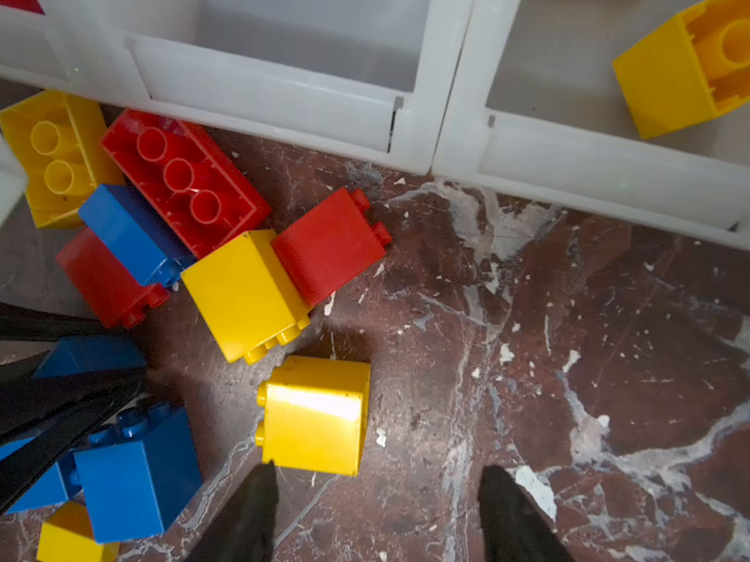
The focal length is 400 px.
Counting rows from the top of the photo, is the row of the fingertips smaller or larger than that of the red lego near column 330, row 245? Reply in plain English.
The row number is larger for the fingertips.
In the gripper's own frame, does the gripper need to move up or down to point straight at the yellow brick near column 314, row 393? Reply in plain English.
In the tool frame, pointing straight at the yellow brick near column 314, row 393 requires the gripper to move down.
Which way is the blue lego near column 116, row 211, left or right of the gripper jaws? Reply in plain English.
To center on the blue lego near column 116, row 211, the arm must translate left.
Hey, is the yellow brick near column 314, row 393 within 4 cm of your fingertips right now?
no
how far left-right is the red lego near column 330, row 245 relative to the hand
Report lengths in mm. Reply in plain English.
The arm's lateral step to align the jaws with the red lego near column 330, row 245 is 16 mm left.
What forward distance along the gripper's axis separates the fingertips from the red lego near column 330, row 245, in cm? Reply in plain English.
The forward distance from the fingertips along the tool axis to the red lego near column 330, row 245 is 9 cm.
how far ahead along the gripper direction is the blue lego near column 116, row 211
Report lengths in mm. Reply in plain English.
Looking down the gripper's axis, the fingertips are behind the blue lego near column 116, row 211 by 85 mm.
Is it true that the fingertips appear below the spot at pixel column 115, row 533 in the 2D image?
No.
